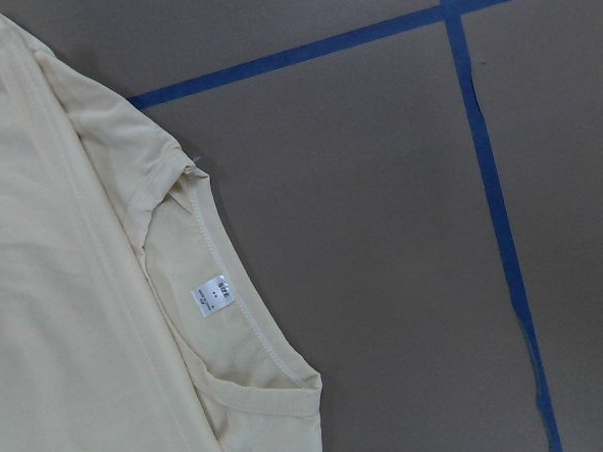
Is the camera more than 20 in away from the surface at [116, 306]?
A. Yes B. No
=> B.
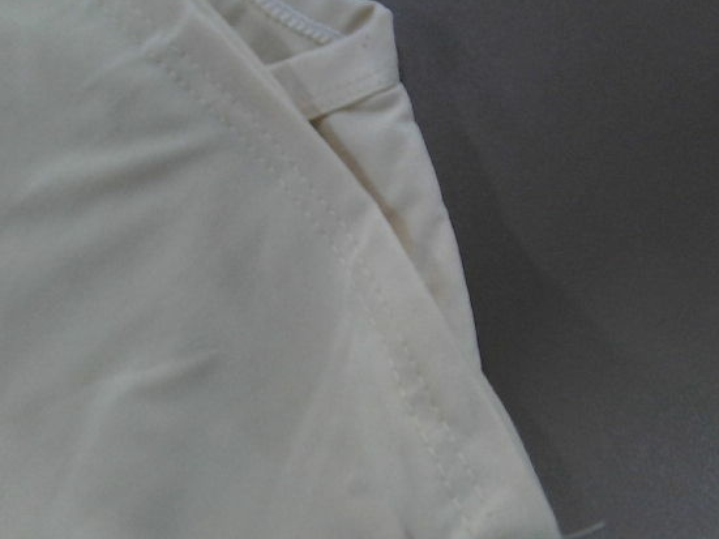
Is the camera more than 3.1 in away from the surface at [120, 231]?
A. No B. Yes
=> B.
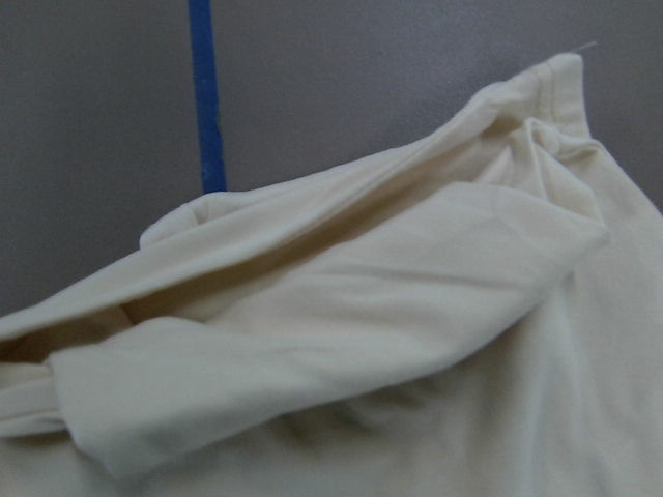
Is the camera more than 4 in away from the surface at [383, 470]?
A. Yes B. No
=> A.
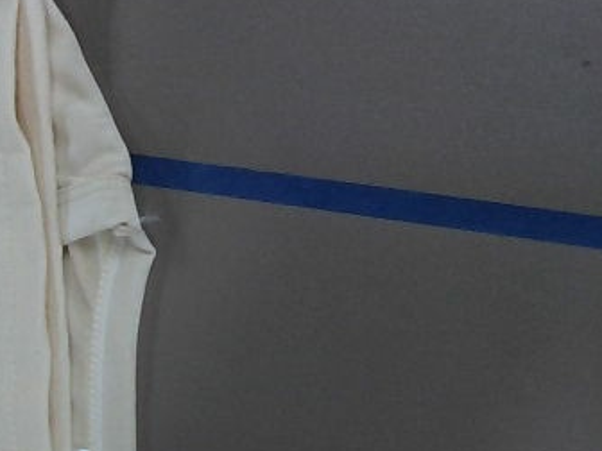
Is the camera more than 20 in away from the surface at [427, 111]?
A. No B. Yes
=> A.
